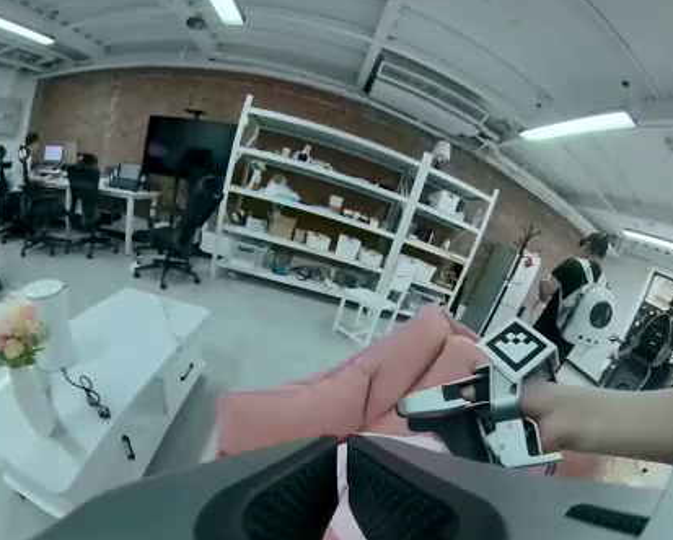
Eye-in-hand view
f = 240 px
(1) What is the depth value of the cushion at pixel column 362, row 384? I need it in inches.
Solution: 27.7 in
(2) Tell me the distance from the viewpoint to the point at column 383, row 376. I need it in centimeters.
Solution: 71.6 cm
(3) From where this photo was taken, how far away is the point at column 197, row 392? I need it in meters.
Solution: 1.262 m
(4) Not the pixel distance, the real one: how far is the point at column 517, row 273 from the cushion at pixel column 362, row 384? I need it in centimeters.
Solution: 384.8 cm
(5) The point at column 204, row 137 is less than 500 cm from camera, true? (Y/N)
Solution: Y
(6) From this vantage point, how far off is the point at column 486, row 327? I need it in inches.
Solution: 140.2 in
